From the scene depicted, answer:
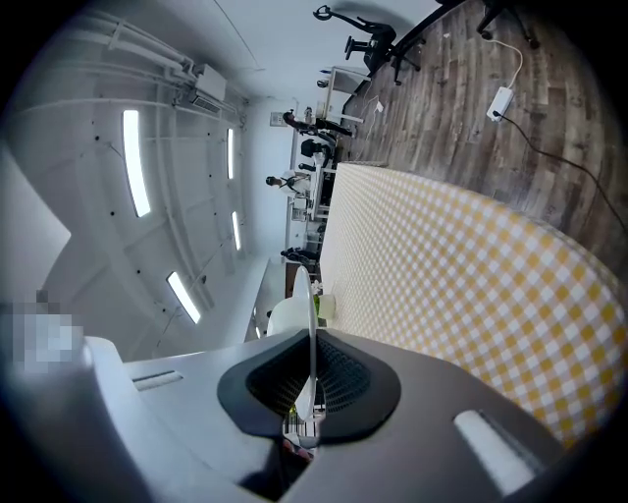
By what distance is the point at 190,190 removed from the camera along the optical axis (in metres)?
2.563

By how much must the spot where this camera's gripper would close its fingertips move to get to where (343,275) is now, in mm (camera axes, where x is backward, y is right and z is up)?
(-508, 132, -39)

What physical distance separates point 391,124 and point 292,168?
3.506 m

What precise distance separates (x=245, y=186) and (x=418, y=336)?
5.420m

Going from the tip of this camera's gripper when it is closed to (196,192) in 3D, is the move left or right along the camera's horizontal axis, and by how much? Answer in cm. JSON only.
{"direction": "left", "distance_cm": 271.7}

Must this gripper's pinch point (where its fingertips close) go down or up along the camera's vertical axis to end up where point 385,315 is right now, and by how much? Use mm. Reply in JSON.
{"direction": "down", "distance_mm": 82}

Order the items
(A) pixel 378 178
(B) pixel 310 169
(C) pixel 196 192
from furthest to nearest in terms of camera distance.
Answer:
(B) pixel 310 169, (C) pixel 196 192, (A) pixel 378 178

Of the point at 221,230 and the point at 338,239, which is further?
the point at 221,230

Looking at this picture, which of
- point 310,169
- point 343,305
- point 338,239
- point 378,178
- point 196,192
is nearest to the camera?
point 378,178

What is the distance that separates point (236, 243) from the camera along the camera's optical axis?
4199 mm

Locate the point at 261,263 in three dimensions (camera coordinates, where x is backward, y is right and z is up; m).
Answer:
(-5.432, -2.001, -0.375)

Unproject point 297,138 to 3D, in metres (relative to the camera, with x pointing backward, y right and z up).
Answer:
(-3.771, -0.495, 3.467)

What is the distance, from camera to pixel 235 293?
418.8cm

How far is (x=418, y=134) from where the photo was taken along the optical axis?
96.3 cm

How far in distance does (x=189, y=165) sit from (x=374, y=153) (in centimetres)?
358.4

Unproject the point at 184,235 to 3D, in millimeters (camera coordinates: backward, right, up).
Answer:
(-2502, -2690, 387)

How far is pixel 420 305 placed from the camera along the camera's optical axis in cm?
19.7

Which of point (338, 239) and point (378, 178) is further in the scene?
point (338, 239)

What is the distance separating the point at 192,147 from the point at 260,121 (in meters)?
2.264

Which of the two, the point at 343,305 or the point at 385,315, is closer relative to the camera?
the point at 385,315

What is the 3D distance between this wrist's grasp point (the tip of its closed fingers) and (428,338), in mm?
197

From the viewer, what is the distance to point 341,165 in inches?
30.06

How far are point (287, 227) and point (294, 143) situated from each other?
9.169 feet

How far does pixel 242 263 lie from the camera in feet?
17.165

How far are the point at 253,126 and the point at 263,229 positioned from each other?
11.296 ft

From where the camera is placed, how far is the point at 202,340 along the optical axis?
283.7 cm

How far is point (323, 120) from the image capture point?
7.992ft
